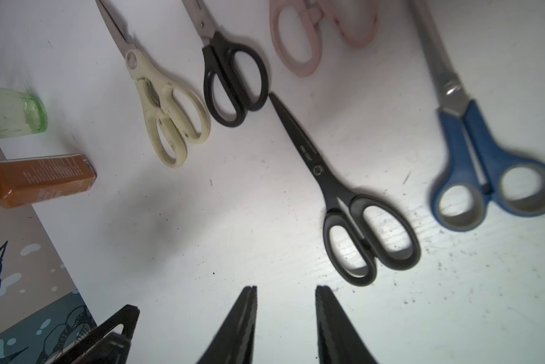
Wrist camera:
Q: Are both of these false from the camera's view: 'the black-handled scissors seen at (369, 246) is right of the gripper' and 'the gripper is left of the black-handled scissors seen at (369, 246)'?
A: no
Q: If a text caption were centered exactly between the blue scissors seen at (460, 115) and the black-handled scissors seen at (369, 246), on which side of the caption would the blue scissors seen at (460, 115) be: right or left?
A: right
Q: Would shifting the gripper slightly rightward, as seen by the camera, bring it nearer to the blue scissors seen at (460, 115)?
A: yes
